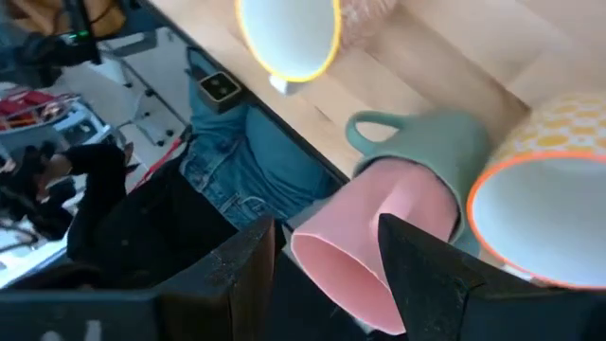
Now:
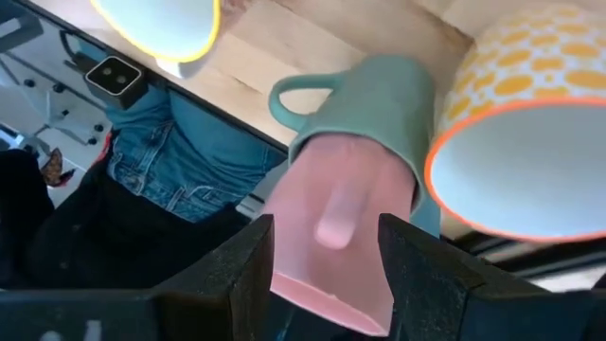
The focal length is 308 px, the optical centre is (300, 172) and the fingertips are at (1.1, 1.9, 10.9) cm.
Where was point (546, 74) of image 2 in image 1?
[580, 137]
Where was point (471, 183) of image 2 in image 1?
[507, 221]
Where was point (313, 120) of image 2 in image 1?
[381, 147]
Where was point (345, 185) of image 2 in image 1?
[396, 199]
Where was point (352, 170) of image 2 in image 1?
[405, 188]
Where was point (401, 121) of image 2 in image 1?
[454, 160]
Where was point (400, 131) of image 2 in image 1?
[452, 167]
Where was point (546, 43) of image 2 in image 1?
[589, 116]
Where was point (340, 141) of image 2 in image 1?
[400, 165]
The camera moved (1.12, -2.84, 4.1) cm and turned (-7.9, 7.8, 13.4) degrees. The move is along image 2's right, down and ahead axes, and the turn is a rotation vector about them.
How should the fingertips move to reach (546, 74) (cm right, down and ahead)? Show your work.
Same point in image 1: (580, 137)
Lens distortion: small
Corrected for the turn = (580, 137) rotated by (7.9, -7.8, -13.4) degrees = (501, 43)
Shift in x = 501 − 546 = -45 px
Pixels from centre = 501 − 300 = 201 px
Depth = (focal length × move right − pixels from centre × move ahead) ÷ shift = (308 × 1.12 − 201 × 4.1) ÷ (-45) = (344.96 − 824.1) ÷ (-45) = -479.14 ÷ (-45) = 10.6 cm
Right of the camera = (x − centre x) × depth ÷ focal length = (546 − 300) × 10.6 ÷ 308 = 8.5 cm
Down from the camera = (y − centre y) × depth ÷ focal length = (74 − 172) × 10.6 ÷ 308 = -3.4 cm
Offset = (right, down, depth) − fingertips = (8.5, -3.4, 10.6) − (1.1, 1.9, 10.9) = (7.4, -5.3, -0.3) cm
Between the fingers? no
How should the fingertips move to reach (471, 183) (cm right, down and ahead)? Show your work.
Same point in image 1: (507, 221)
Lens distortion: small
Corrected for the turn = (507, 221) rotated by (7.9, -7.8, -13.4) degrees = (451, 136)
Shift in y = 136 − 183 = -47 px
Pixels from centre = 136 − 172 = -36 px
Depth = (focal length × move down − pixels from centre × move ahead) ÷ shift = (308 × (-2.84) − (-36) × 4.1) ÷ (-47) = (-874.72 − (-147.6)) ÷ (-47) = -727.12 ÷ (-47) = 15.5 cm
Right of the camera = (x − centre x) × depth ÷ focal length = (471 − 300) × 15.5 ÷ 308 = 8.6 cm
Down from the camera = (y − centre y) × depth ÷ focal length = (183 − 172) × 15.5 ÷ 308 = 0.6 cm
Offset = (right, down, depth) − fingertips = (8.6, 0.6, 15.5) − (1.1, 1.9, 10.9) = (7.5, -1.3, 4.6) cm
Between the fingers? no
